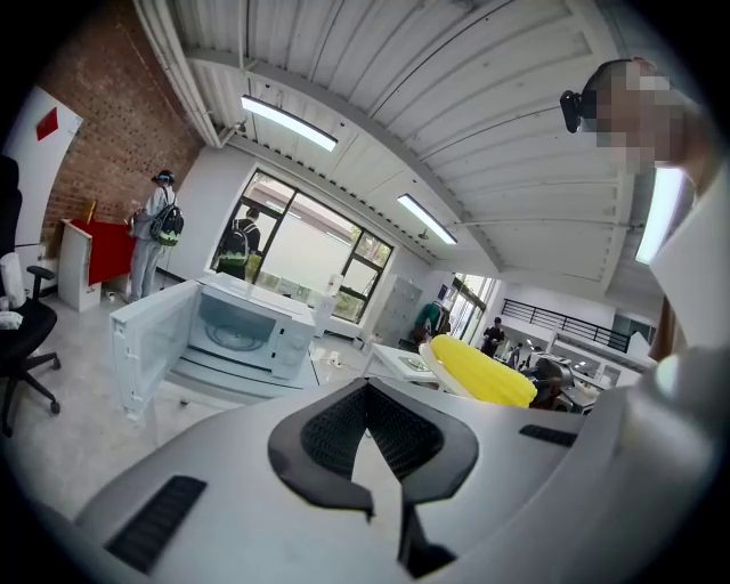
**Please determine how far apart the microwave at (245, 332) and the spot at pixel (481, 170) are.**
Going straight from the microwave at (245, 332) to the spot at pixel (481, 170) covers 8.1 ft.

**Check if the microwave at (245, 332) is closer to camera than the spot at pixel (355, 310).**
yep

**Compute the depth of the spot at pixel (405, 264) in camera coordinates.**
In this image, the depth of the spot at pixel (405, 264) is roughly 14.3 ft.

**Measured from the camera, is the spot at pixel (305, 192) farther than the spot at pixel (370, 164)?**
yep

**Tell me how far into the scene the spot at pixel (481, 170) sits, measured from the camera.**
The spot at pixel (481, 170) has a depth from the camera of 4.6 ft.

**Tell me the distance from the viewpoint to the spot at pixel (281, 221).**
The spot at pixel (281, 221) is at a depth of 10.6 ft.

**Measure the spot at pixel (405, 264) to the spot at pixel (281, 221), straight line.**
Taking depth into account, the spot at pixel (405, 264) and the spot at pixel (281, 221) are 10.2 ft apart.

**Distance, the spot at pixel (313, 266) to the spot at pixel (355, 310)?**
The actual distance between the spot at pixel (313, 266) and the spot at pixel (355, 310) is close to 5.1 ft.

